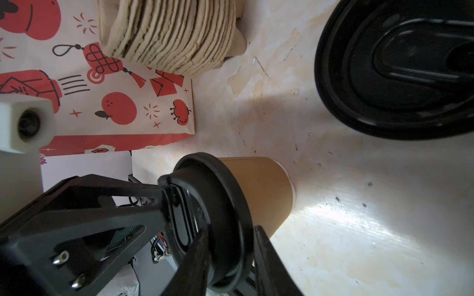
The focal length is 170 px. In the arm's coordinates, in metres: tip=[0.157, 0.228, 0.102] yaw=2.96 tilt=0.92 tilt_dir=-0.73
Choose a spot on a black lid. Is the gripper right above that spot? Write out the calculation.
Black lid: at (225, 194)
Going straight down, the gripper lands at: (232, 237)
Error right in the image: about -0.006 m
Error up in the image: about 0.021 m
Image right, in the arm's axes = (cos(yaw), sin(yaw)) = (cos(2.96), sin(2.96)) = (-0.984, 0.181)
Image up, in the arm's axes = (-sin(yaw), cos(yaw)) = (-0.181, -0.984)
Move = error right * image right + error up * image up = -0.006 * (-0.984, 0.181) + 0.021 * (-0.181, -0.984) = (0.002, -0.022) m
Target = tip + move = (0.157, 0.228) + (0.002, -0.022) = (0.159, 0.206) m
Length of the move = sqrt(0.002^2 + (-0.022)^2) = 0.022 m
Lined up (within 0.02 m)? 0.022 >= 0.02, so no
